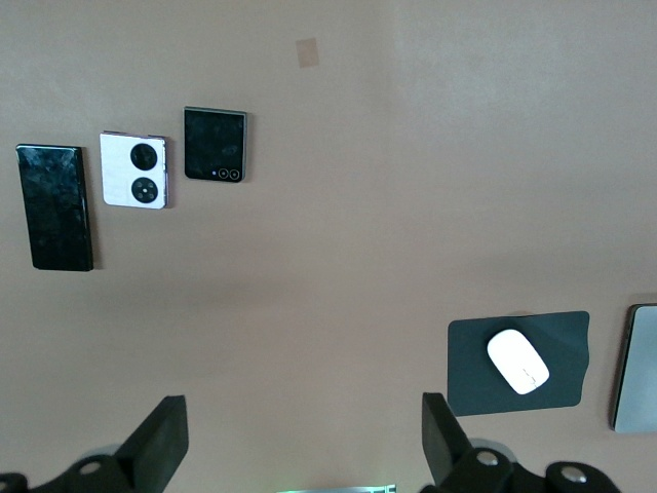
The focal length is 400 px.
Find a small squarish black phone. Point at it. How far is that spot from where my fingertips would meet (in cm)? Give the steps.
Where the fingertips would meet: pixel (306, 401), depth ≈ 16.4 cm
Small squarish black phone: pixel (215, 145), depth ≈ 47.5 cm
Forward = object depth - fingertip depth = 47.5 - 16.4 = 31.1 cm
Right of the fingertips ≈ -12.9 cm
Down from the fingertips ≈ -18.9 cm
Total distance = √(forward² + right² + down²) = √(31.1² + (-12.9)² + (-18.9)²) = 38.6 cm
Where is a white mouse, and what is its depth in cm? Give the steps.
Location: (517, 362)
Opposite edges: (500, 373), (534, 348)
Apparent size = √((534 - 500)² + (373 - 348)²) = 42 px
Physical size ≈ 5.8 cm
Distance from the camera = focal length × physical size / apparent size = 400 × 5.8 / 42 = 55.2 cm
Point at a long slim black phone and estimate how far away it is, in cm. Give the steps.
Location: (54, 206)
Opposite edges: (48, 145), (62, 270)
Apparent size = √((62 - 48)² + (270 - 145)²) = 126 px
Physical size ≈ 15.8 cm
Distance from the camera = focal length × physical size / apparent size = 400 × 15.8 / 126 = 50.2 cm
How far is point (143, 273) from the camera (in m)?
0.526
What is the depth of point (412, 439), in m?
0.613
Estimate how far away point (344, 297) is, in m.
0.543
